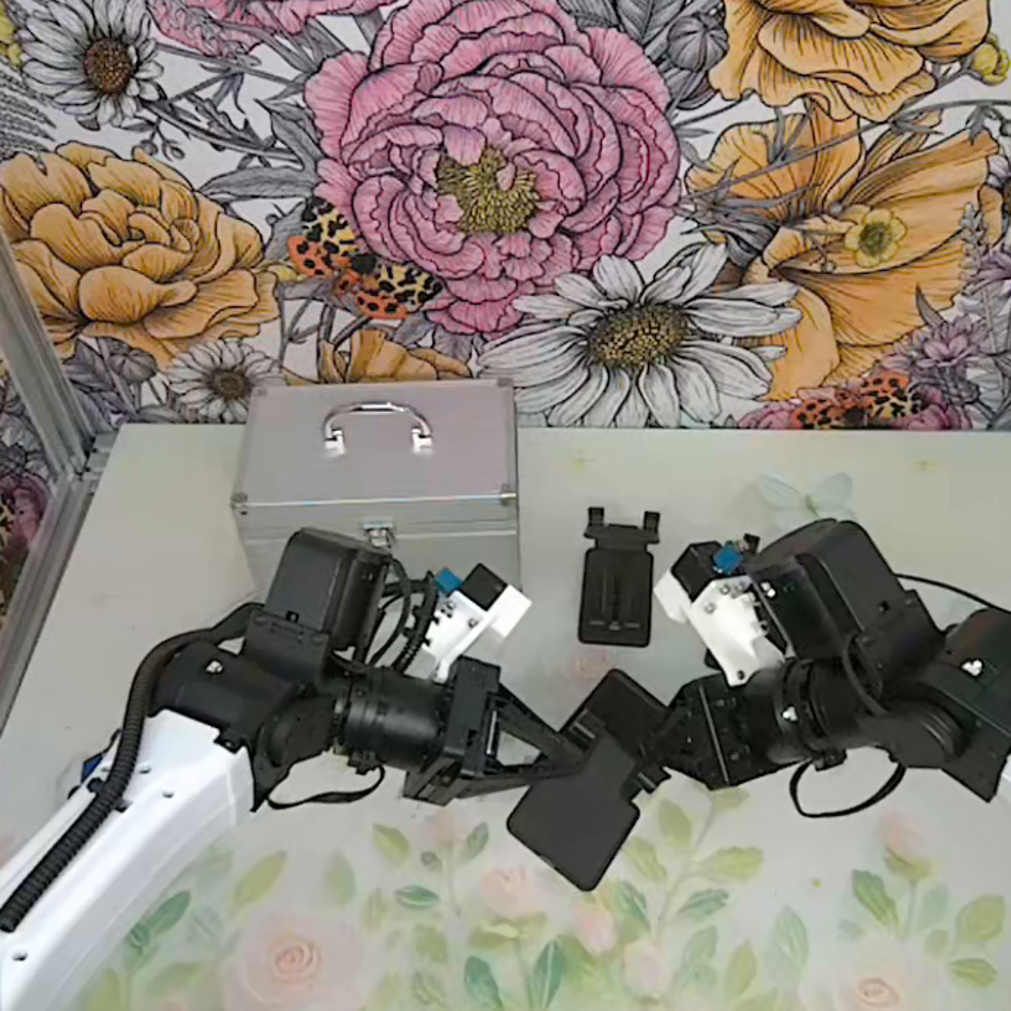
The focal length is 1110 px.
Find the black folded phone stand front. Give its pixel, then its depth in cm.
(619, 576), 102.9 cm
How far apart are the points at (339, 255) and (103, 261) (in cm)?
23.3
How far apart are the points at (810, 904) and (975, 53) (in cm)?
72.6
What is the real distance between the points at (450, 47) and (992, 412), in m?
0.722
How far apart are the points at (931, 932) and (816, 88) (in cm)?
71.6
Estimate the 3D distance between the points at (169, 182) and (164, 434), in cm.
32.5
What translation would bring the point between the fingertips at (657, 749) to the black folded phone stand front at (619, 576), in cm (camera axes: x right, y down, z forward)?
-1.2, -10.8, 27.4
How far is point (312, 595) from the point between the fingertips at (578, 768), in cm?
20.7
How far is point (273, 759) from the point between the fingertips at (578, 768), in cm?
21.0
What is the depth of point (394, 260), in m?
1.101
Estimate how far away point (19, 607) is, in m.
1.162
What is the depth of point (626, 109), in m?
0.981
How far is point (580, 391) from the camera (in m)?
1.237
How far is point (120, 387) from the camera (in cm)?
123.3
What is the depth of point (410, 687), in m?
0.674
